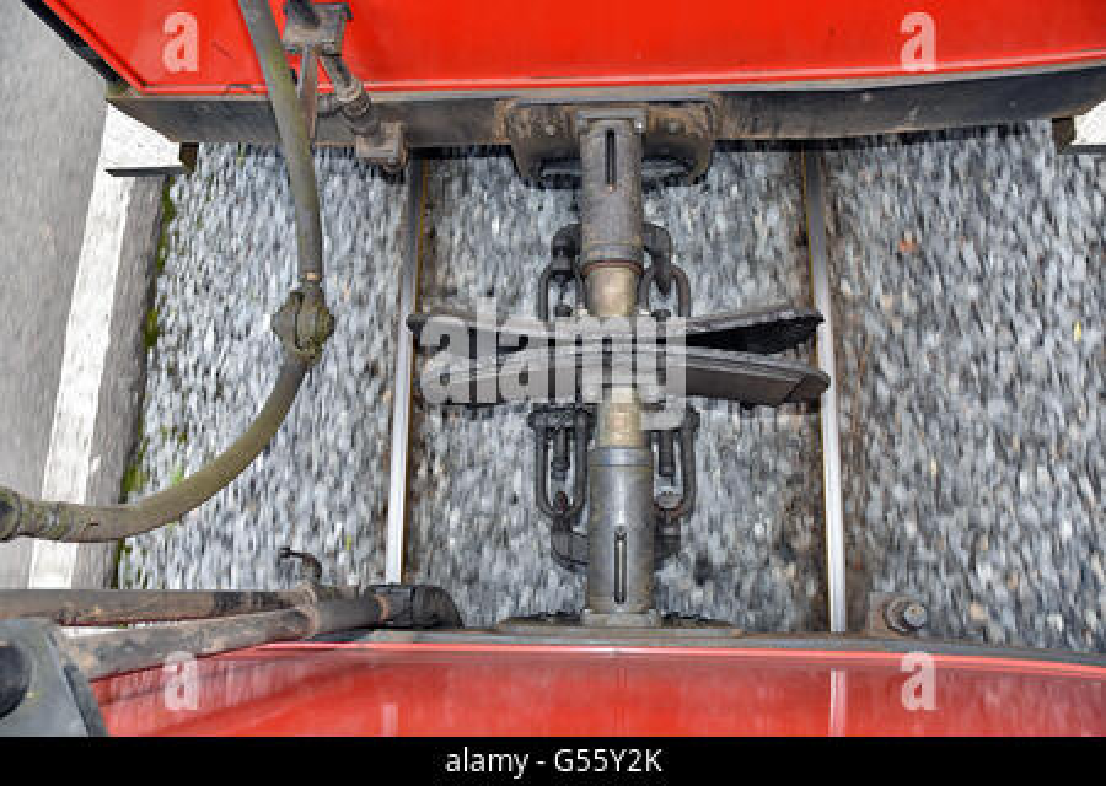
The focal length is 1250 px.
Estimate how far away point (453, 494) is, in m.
2.272
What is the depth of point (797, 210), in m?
2.342
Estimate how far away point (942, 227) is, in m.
2.272
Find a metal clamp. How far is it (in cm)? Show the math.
Pixel: (303, 322)
Edge pixels: (303, 359), (305, 286)
Apparent span = √((305 - 303)² + (359 - 286)²) = 73 px
True span ≈ 11.0 cm
Depth = focal length · true span / apparent span = 1250 · 11.0 / 73 = 188.4 cm
